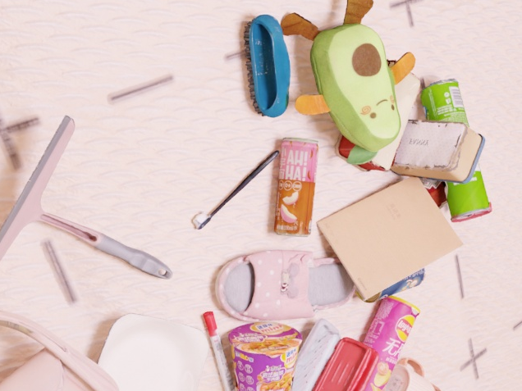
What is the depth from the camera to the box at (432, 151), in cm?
122.9
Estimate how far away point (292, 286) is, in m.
1.148
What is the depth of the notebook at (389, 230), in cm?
124.5
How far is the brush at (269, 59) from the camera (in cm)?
107.6
